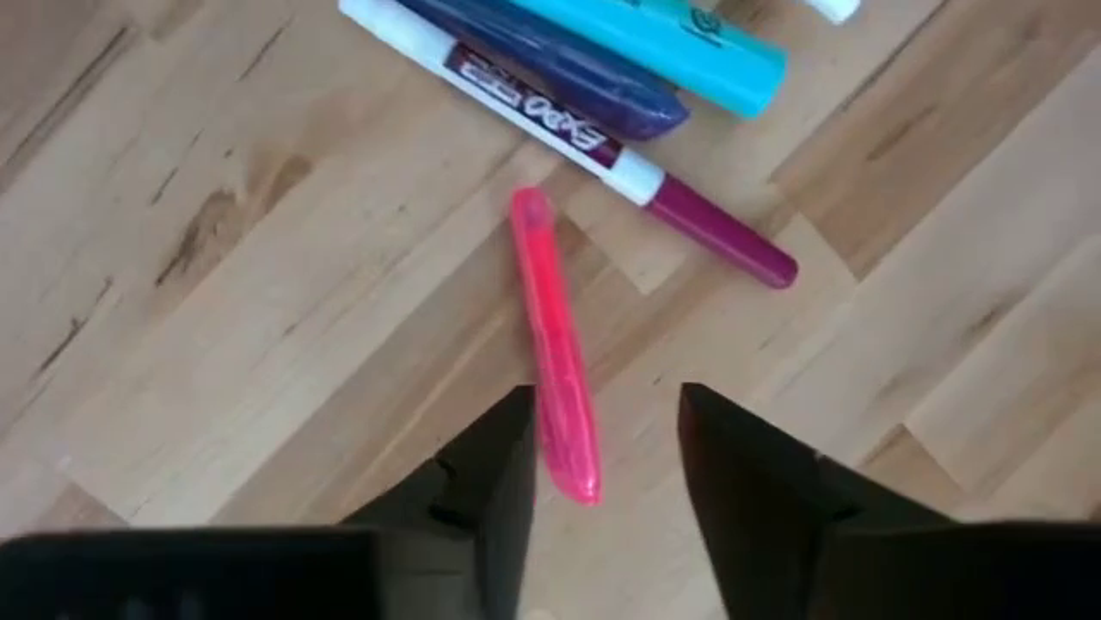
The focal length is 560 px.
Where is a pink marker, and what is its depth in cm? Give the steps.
Position in the image: (563, 402)
Edge pixels: (532, 189), (576, 499)
Apparent size = sqrt((576 - 532)**2 + (499 - 189)**2) = 313 px
Actual size ~ 8.9 cm
Depth = focal length * actual size / apparent size = 560 * 8.9 / 313 = 15.9 cm
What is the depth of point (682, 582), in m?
0.175
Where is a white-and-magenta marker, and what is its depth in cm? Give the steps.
Position in the image: (647, 186)
Edge pixels: (559, 153), (581, 118)
Apparent size = sqrt((581 - 559)**2 + (153 - 118)**2) = 41 px
Actual size ~ 1.0 cm
Depth = focal length * actual size / apparent size = 560 * 1.0 / 41 = 13.7 cm
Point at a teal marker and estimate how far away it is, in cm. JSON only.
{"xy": [663, 33], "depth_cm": 13.5}
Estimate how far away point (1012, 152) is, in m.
0.169
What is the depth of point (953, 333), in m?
0.175
